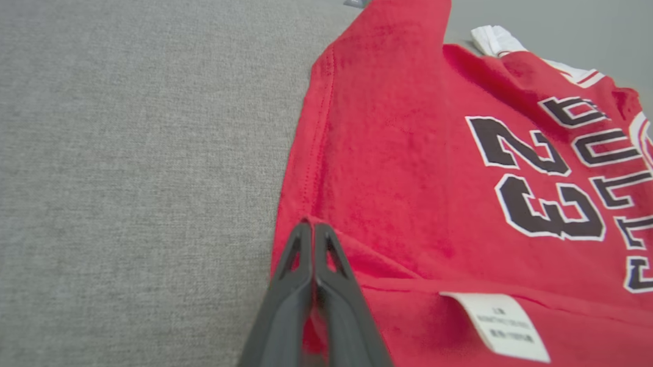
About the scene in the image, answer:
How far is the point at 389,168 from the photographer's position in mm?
159

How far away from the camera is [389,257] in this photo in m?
0.14

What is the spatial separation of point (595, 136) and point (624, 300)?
0.12m

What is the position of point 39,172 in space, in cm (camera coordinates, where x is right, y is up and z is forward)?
(-12.6, 0.5, 12.5)

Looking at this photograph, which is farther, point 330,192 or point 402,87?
point 402,87

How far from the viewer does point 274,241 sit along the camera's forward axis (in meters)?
0.13

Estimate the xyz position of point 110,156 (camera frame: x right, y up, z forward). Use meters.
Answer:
(-0.101, 0.013, 0.138)

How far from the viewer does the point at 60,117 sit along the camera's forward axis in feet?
0.47

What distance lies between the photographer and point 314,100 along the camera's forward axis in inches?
7.40

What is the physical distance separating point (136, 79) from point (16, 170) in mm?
76

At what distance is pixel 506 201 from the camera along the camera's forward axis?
0.18m

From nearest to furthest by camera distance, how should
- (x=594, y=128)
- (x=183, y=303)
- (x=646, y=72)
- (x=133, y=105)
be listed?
(x=183, y=303) → (x=133, y=105) → (x=594, y=128) → (x=646, y=72)

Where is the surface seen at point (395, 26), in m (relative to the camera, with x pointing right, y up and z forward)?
(0.042, 0.095, 0.187)

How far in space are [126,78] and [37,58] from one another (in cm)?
5.1

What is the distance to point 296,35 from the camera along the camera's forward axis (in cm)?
24.2

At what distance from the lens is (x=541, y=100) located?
23.1cm

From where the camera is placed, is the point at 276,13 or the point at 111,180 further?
the point at 276,13

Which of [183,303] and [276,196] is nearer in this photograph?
[183,303]

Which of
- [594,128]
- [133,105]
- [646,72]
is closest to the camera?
[133,105]

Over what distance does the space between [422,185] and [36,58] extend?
226mm

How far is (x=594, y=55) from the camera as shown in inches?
30.55

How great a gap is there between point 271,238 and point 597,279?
189 millimetres

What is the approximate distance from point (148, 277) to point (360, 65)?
16.2 centimetres
